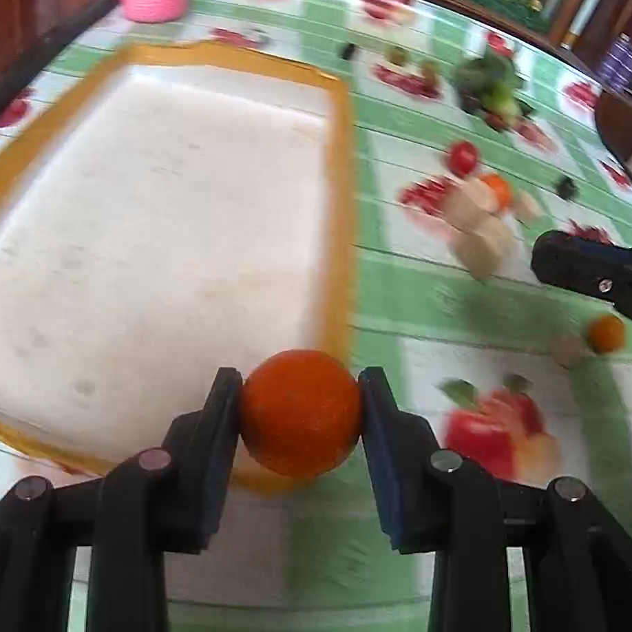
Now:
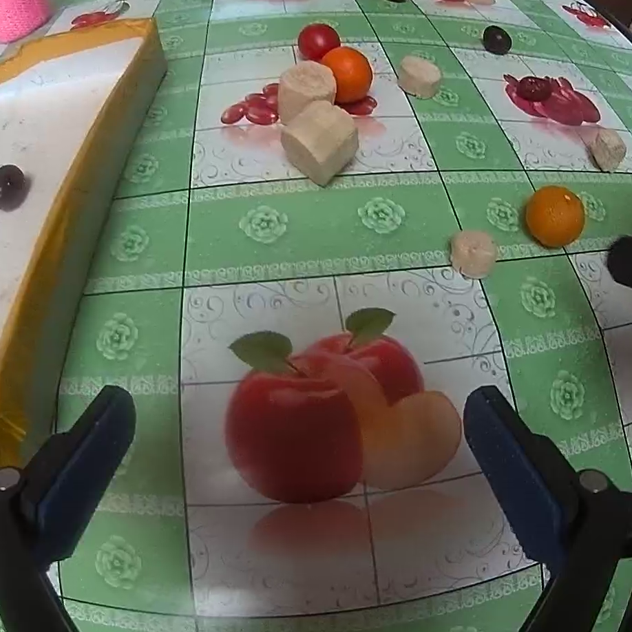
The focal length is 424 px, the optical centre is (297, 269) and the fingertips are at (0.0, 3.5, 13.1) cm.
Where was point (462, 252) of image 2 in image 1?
[558, 348]
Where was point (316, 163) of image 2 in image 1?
[491, 265]
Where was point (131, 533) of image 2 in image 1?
[367, 536]
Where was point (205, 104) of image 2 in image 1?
[378, 178]
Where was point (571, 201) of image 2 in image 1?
[619, 327]
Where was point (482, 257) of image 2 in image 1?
[569, 353]
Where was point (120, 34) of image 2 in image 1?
[308, 78]
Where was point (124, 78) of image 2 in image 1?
[331, 128]
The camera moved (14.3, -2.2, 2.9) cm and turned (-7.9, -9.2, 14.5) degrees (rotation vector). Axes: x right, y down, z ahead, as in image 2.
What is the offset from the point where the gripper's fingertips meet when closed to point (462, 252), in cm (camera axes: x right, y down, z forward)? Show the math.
In image 1: (558, 348)
Lens distortion: too large to triangulate
Depth by eye ~ 17.8 cm
Right of the camera ~ 7.4 cm
Down from the camera ~ -0.8 cm
Offset = (right, down, depth) - fingertips = (7.4, -0.8, 17.8) - (0.0, 3.5, 13.1) = (7.4, -4.3, 4.7) cm
If I closed now, would that point be between the fingertips? no
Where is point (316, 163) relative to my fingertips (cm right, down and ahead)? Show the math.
In image 1: (491, 265)
Lens distortion: too large to triangulate
Depth by eye ~ 19.0 cm
Right of the camera ~ 0.9 cm
Down from the camera ~ -4.9 cm
Offset = (right, down, depth) - fingertips = (0.9, -4.9, 19.0) - (0.0, 3.5, 13.1) = (0.9, -8.4, 5.9) cm
If I closed now, would that point be between the fingertips? no
